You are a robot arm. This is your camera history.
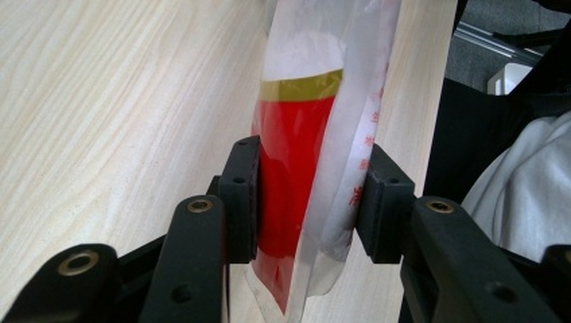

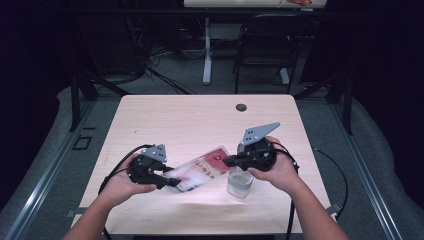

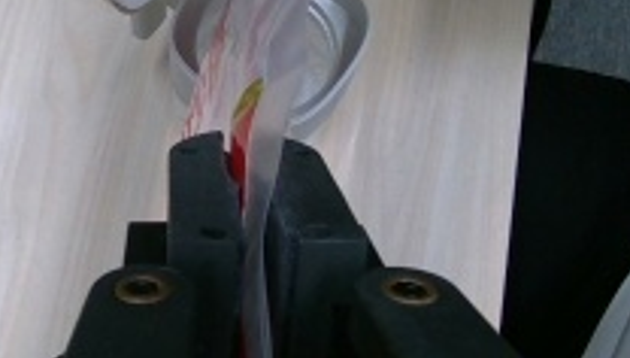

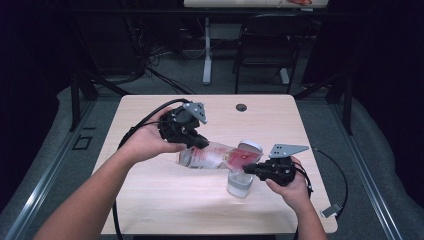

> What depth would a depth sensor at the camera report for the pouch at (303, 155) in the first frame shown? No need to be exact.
77 mm
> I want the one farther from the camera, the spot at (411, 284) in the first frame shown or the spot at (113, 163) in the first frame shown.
the spot at (113, 163) in the first frame shown
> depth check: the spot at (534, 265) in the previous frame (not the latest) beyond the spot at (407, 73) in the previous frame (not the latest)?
yes
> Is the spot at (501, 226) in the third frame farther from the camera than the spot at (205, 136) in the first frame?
yes
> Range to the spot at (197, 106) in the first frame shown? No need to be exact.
252 mm
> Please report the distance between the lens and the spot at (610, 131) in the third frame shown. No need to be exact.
480 mm
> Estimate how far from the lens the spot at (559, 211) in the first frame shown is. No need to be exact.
241 mm
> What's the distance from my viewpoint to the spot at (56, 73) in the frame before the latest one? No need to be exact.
356 mm
